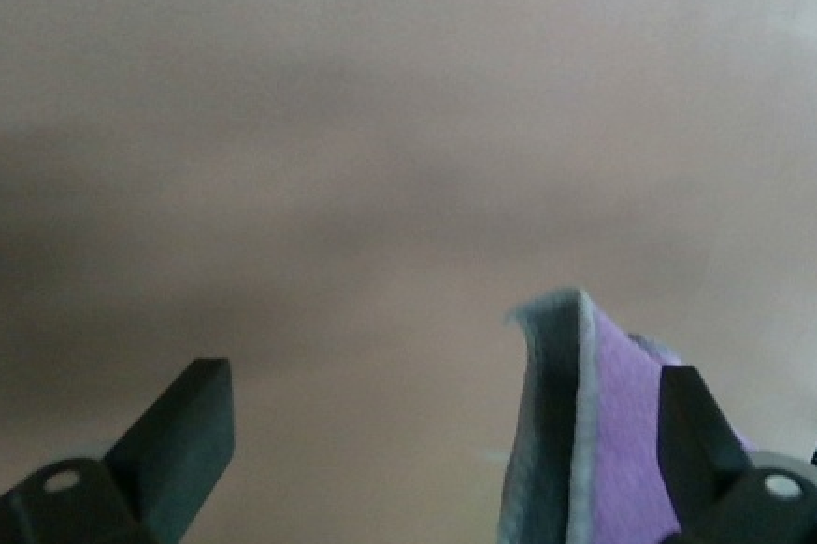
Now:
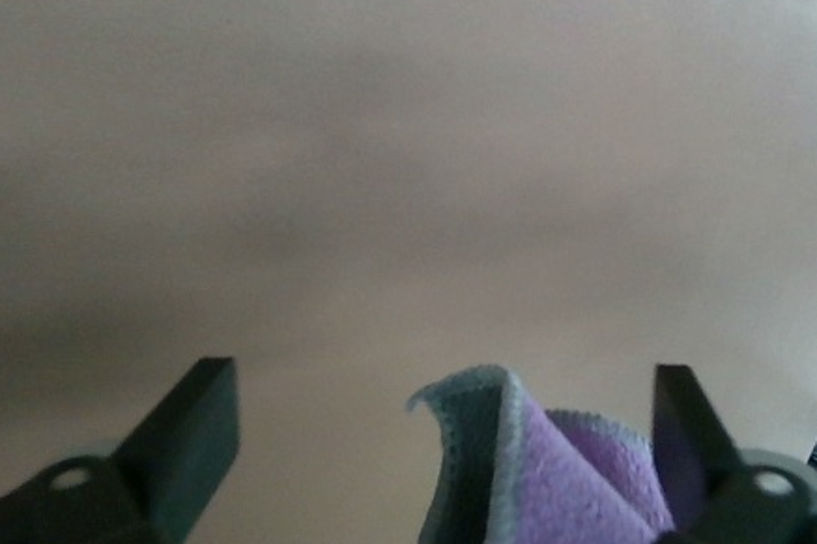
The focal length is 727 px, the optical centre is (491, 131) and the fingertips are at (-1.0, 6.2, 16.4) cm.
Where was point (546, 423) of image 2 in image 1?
[618, 333]
